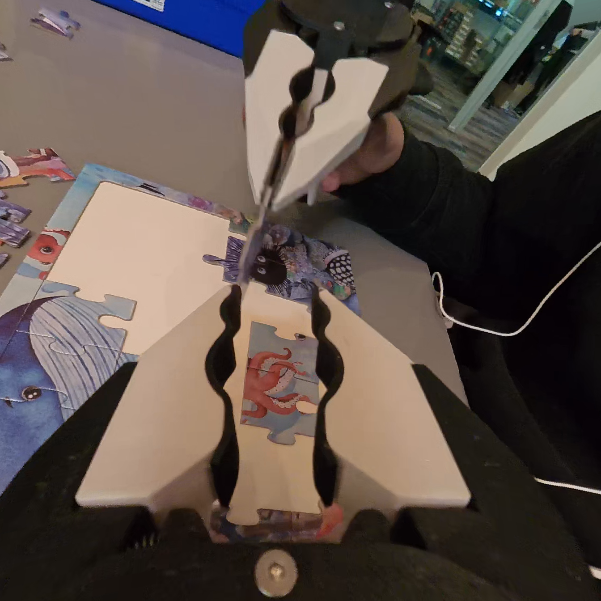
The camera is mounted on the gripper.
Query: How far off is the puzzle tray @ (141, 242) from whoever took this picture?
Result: around 235 mm
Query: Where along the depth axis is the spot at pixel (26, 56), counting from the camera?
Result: around 314 mm
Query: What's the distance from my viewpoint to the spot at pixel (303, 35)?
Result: around 198 mm
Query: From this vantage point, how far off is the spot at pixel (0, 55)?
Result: around 298 mm
